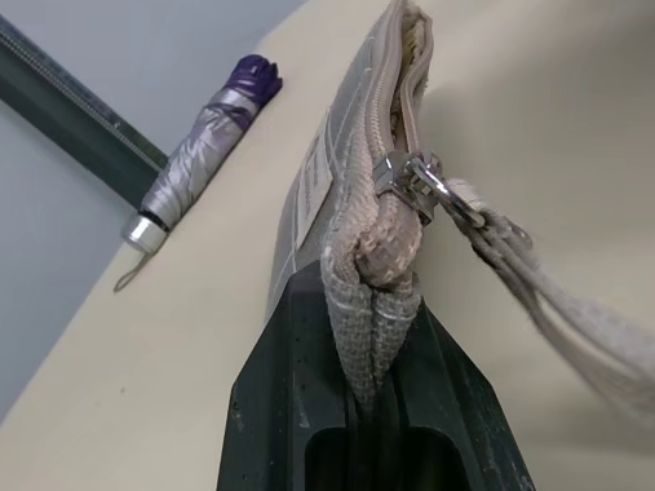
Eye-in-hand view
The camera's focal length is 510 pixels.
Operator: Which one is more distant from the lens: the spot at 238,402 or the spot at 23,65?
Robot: spot at 23,65
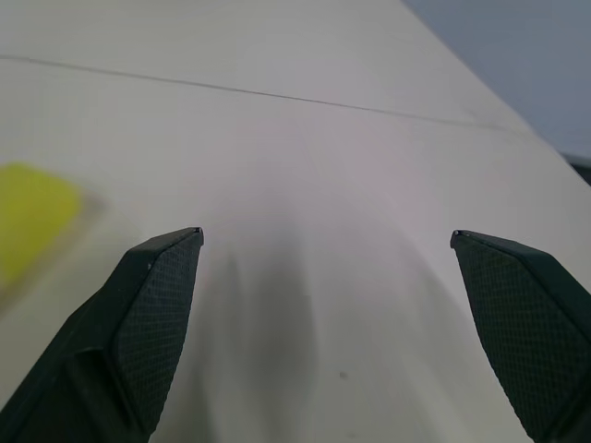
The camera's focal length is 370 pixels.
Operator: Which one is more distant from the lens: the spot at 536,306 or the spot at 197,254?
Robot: spot at 197,254
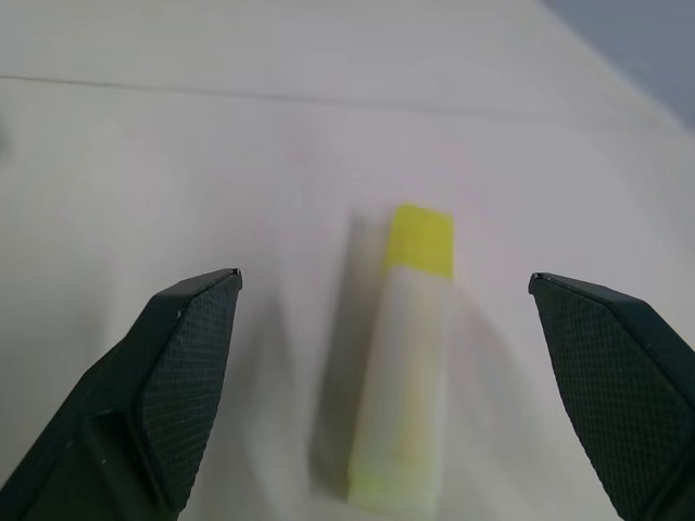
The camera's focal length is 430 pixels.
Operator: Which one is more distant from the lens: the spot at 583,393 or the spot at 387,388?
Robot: spot at 387,388
